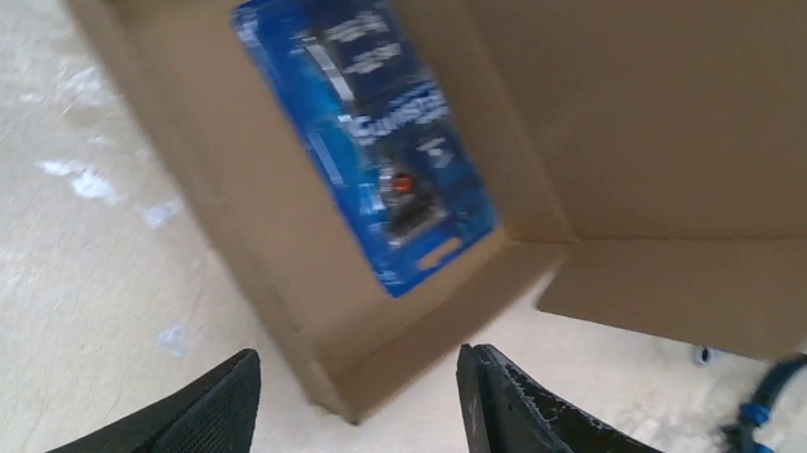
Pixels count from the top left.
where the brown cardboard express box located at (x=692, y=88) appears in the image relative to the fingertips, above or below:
Above
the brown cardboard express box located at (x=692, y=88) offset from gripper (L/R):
Right: 13.5 cm
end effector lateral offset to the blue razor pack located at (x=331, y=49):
Left: 3.2 cm
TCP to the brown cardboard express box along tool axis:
13.3 cm
